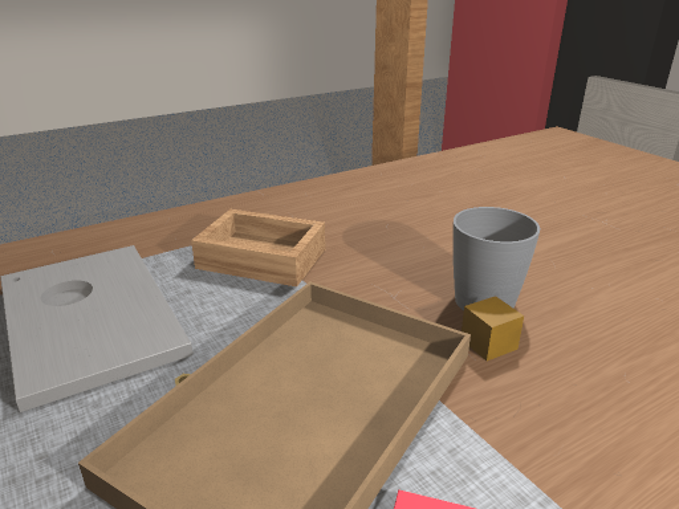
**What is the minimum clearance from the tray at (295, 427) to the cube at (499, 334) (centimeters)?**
1.0

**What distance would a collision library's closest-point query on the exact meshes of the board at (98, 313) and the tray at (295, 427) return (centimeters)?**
3.3

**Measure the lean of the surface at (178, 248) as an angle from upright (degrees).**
86

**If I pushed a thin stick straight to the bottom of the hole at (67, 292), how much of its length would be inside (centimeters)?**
0.9

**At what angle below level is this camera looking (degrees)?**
29

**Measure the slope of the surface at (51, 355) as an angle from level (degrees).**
0

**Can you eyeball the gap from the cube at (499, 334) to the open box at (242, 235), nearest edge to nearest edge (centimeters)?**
15.1

